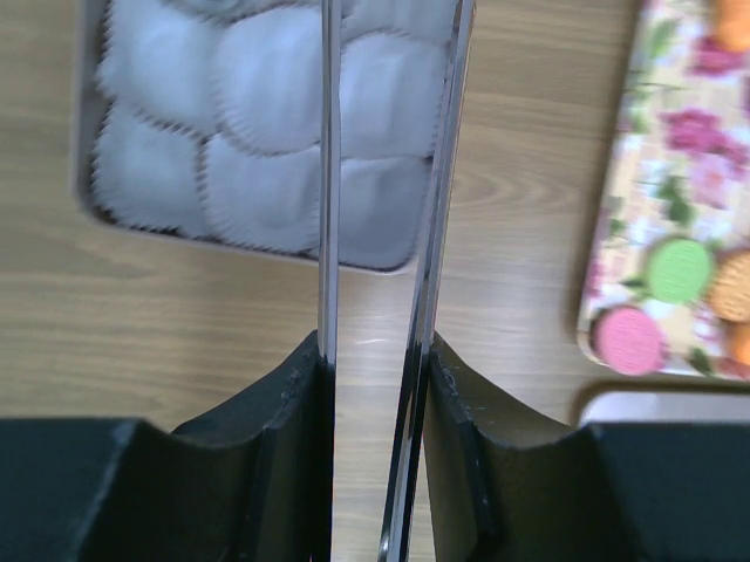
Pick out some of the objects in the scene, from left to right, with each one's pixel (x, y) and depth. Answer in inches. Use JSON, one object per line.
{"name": "pink round disc", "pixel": [627, 340], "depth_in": 12.0}
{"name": "green round disc", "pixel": [680, 271], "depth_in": 11.9}
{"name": "floral tray", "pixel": [680, 160], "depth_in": 11.6}

